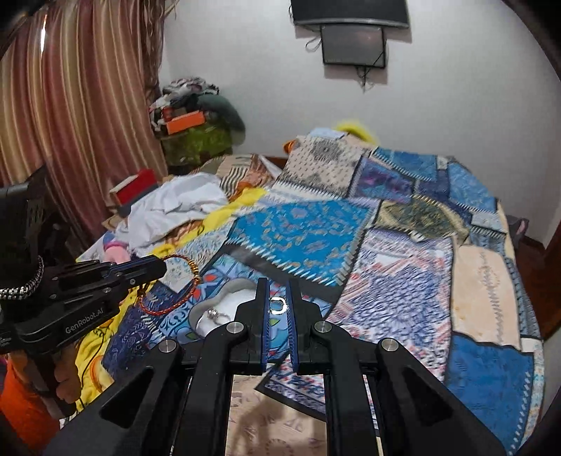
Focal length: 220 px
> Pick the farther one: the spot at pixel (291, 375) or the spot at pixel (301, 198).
Comparing how far the spot at pixel (291, 375) and the spot at pixel (301, 198) are from the camera, the farther is the spot at pixel (301, 198).
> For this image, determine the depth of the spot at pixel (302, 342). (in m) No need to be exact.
The depth of the spot at pixel (302, 342) is 0.07 metres.
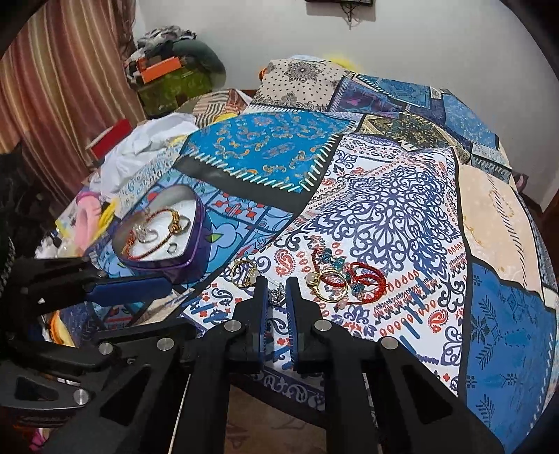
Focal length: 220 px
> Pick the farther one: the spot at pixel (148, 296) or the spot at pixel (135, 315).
Comparing how far the spot at pixel (148, 296) and the spot at pixel (135, 315) are from the camera, the farther is the spot at pixel (135, 315).
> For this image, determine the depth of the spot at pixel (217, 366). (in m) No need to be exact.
The depth of the spot at pixel (217, 366) is 0.06 metres.
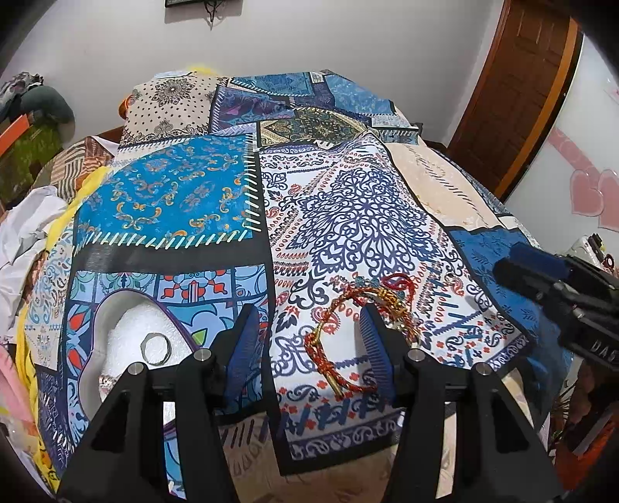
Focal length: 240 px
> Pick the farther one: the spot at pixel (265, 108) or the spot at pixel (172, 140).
Comparing how far the spot at pixel (265, 108) and the spot at pixel (172, 140) are from the camera, the farther is the spot at pixel (265, 108).
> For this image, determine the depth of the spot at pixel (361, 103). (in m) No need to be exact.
The depth of the spot at pixel (361, 103) is 0.59 metres.
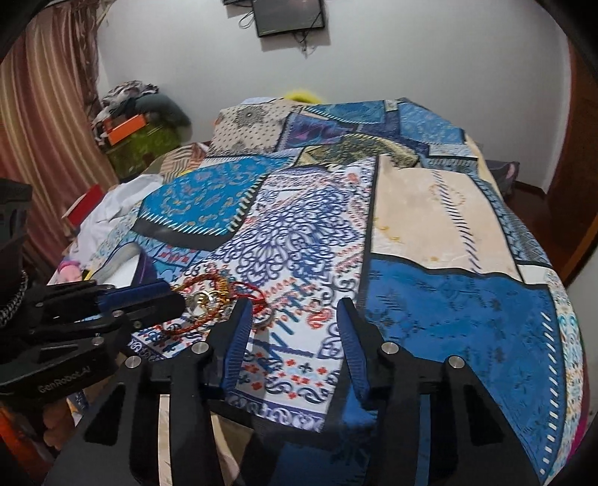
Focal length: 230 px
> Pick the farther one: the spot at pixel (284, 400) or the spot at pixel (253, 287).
Comparing how far the spot at pixel (284, 400) and the spot at pixel (253, 287) are from the camera, the farther is the spot at pixel (253, 287).
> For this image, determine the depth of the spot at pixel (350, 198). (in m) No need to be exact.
The depth of the spot at pixel (350, 198) is 0.22 metres.
